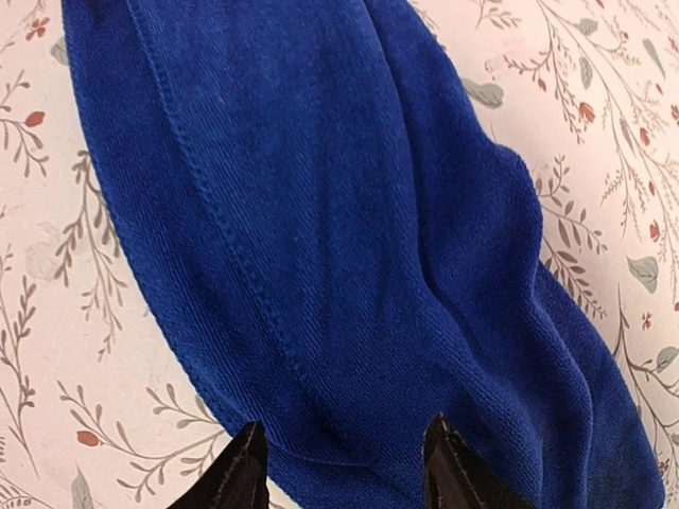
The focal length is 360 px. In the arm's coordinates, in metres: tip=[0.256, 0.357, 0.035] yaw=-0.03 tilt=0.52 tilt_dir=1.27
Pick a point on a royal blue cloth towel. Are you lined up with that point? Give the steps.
Royal blue cloth towel: pixel (329, 230)
Where the gripper would land: (336, 410)
Offset right in the image ≈ -0.001 m
Offset up in the image ≈ 0.061 m
Image right, in the arm's axes = (cos(yaw), sin(yaw)) = (cos(-0.03), sin(-0.03)) = (1.000, -0.030)
Image up, in the arm's axes = (-sin(yaw), cos(yaw)) = (0.030, 1.000)
Move = offset right × image right + offset up × image up = -0.001 × (1.000, -0.030) + 0.061 × (0.030, 1.000) = (0.001, 0.061) m
Target = tip + move = (0.256, 0.357) + (0.001, 0.061) = (0.257, 0.418) m
Distance to move = √(0.001² + 0.061²) = 0.061 m
Lined up (within 0.02 m)? 0.061 ≥ 0.02, so no
